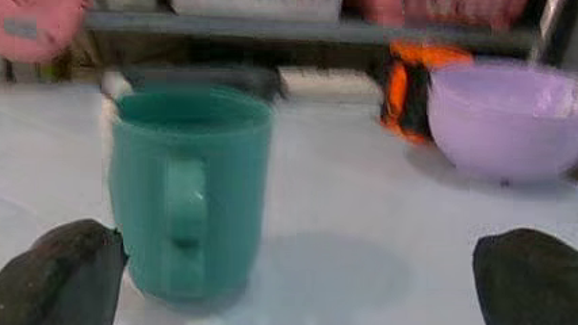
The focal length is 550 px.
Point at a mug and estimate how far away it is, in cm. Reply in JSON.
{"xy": [188, 190], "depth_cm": 22.2}
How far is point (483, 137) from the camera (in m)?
0.440
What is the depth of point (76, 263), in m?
0.076
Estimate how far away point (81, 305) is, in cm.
7.9
